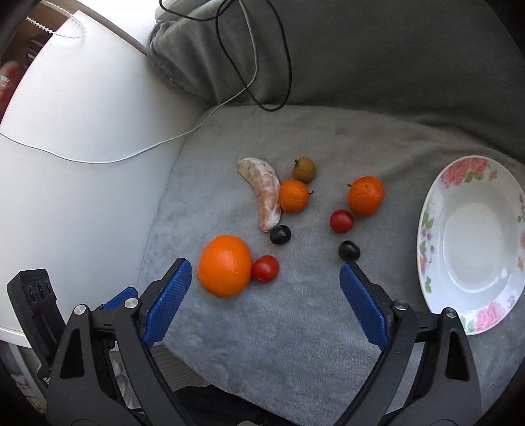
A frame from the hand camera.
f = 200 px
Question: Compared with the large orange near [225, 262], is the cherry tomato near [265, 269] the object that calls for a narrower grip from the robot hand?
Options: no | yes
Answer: yes

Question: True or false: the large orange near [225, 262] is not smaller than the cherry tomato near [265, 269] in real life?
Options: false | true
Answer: true

